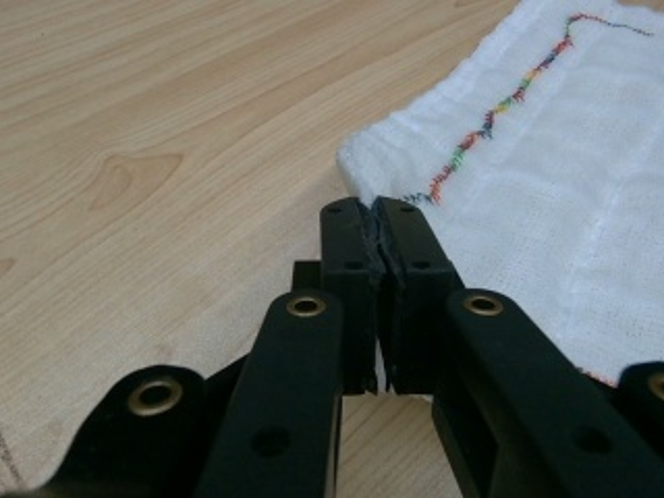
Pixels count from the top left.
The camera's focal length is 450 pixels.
Q1. Tell me how far into the scene pixel x=428, y=459 sits, measured from the camera. [inches] Return JSON.
A1. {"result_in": 4.8}

Q2. How far are pixel x=335, y=21 and pixel x=484, y=198 from each other (inches)? Return JSON.
A2. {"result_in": 5.0}

Q3. Pixel x=588, y=57 and pixel x=59, y=137: which is further from the camera? Return JSON.
A3. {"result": "pixel x=588, y=57"}

Q4. Q: distance between pixel x=59, y=137 and pixel x=588, y=57 (inches)? Return JSON.
A4. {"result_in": 9.9}

Q5. Quick one: depth of pixel x=187, y=102 (inches)? Return JSON.
A5. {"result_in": 7.5}

Q6. Range to pixel x=335, y=21 (inches)? Return JSON.
A6. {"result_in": 9.1}

Q7. How far from the camera would you say pixel x=484, y=198 is (inches)? Return JSON.
A7. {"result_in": 6.8}

